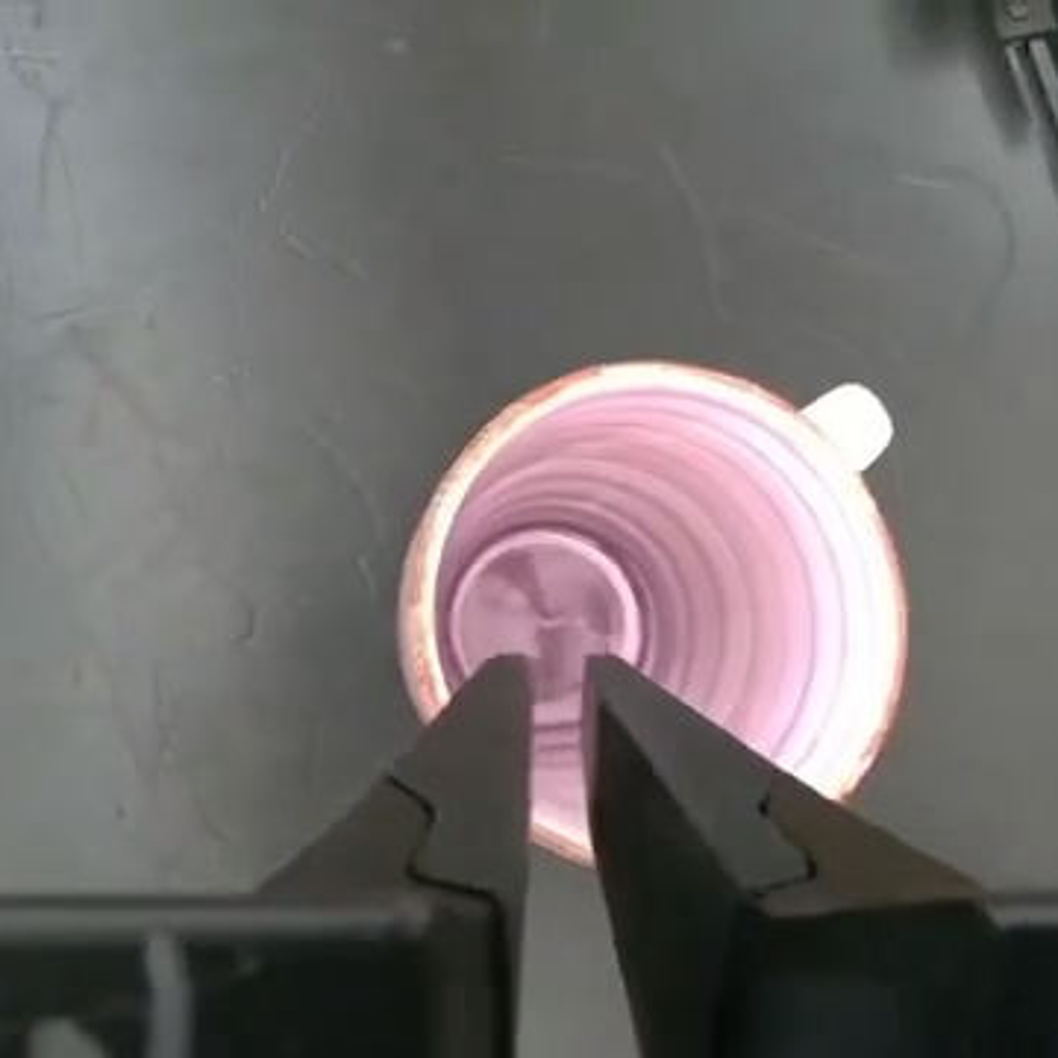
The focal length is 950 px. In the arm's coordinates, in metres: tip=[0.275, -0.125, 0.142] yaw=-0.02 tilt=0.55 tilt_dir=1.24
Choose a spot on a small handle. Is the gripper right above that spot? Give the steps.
Small handle: at (847, 412)
Where the gripper would land: (407, 706)
Error right in the picture ≈ 0.134 m
Error up in the picture ≈ 0.089 m
Picture right, in the arm's axes = (cos(yaw), sin(yaw)) = (cos(-0.02), sin(-0.02)) = (1.000, -0.020)
Picture up, in the arm's axes = (-sin(yaw), cos(yaw)) = (0.020, 1.000)
Move = error right × picture right + error up × picture up = 0.134 × (1.000, -0.020) + 0.089 × (0.020, 1.000) = (0.136, 0.086) m
Goal = tip + move = (0.275, -0.125) + (0.136, 0.086) = (0.411, -0.039) m
Length of the move = √(0.136² + 0.086²) = 0.161 m
Lined up (within 0.02 m)? 0.161 ≥ 0.02, so no
